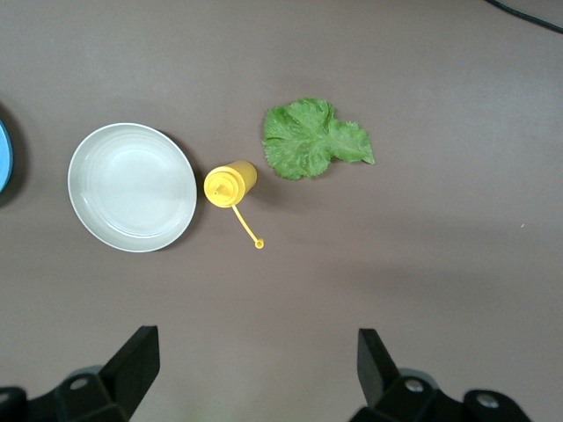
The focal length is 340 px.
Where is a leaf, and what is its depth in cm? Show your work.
Position in the image: (303, 135)
Endpoints: (265, 147), (359, 127)
Span in pixels = √((359 - 265)² + (147 - 127)²) = 96 px
Real span ≈ 14.1 cm
Depth = focal length × real span / span in pixels = 340 × 14.1 / 96 = 49.9 cm
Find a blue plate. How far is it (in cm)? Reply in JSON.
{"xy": [6, 160], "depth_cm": 51.5}
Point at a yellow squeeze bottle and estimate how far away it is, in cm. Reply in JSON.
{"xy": [230, 182], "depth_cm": 37.8}
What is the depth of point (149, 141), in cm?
50.9
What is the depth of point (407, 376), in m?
0.110
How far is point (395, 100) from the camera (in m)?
0.493
